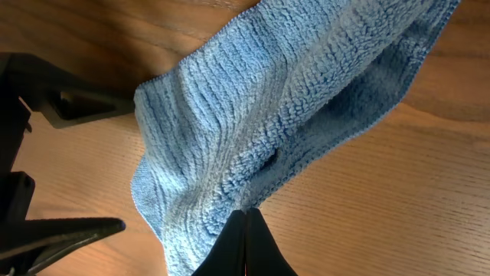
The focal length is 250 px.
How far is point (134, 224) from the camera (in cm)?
27.8
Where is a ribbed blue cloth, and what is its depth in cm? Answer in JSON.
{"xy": [302, 73], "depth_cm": 13.5}
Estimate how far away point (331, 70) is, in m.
0.131
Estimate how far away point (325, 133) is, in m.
0.152
